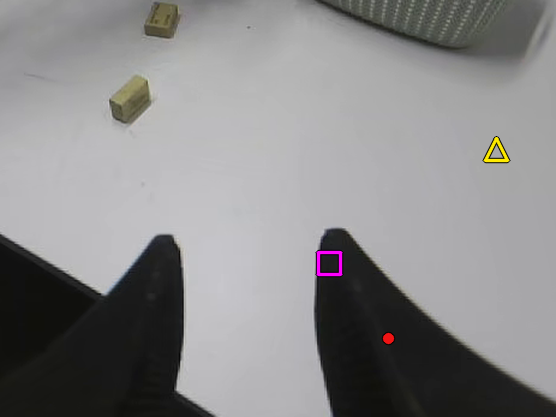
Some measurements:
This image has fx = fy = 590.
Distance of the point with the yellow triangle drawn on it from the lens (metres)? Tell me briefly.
0.443 m or so.
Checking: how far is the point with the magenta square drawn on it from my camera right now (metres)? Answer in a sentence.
It's 0.107 m away.
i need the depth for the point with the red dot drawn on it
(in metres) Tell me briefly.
Estimated at 0.083 m.
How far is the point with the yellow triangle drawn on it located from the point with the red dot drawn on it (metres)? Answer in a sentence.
It comes to 0.394 m.
